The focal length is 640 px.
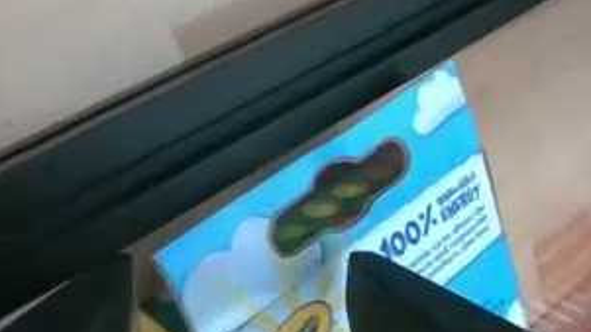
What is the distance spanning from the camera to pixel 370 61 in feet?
0.437

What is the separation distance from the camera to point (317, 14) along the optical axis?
4.96 inches

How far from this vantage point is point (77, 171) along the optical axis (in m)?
0.099

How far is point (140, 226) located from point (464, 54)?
10.3cm

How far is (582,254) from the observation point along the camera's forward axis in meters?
0.211

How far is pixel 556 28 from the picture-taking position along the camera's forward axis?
192 mm

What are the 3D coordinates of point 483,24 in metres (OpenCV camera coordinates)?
(0.042, -0.032, 0.153)

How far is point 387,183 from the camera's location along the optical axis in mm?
128

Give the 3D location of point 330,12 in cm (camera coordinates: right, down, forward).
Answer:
(0.6, -3.0, 12.7)

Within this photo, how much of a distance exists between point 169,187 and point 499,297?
83 mm

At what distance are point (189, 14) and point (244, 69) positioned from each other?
0.046ft

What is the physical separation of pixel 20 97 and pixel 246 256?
4.6 centimetres

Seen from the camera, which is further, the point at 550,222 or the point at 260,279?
the point at 550,222

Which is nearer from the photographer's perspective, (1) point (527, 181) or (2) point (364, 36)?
(2) point (364, 36)

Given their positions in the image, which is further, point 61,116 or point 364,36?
point 364,36

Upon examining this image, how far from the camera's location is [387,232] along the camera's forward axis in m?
0.128

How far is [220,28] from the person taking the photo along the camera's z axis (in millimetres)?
117

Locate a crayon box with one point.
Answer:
(340, 299)
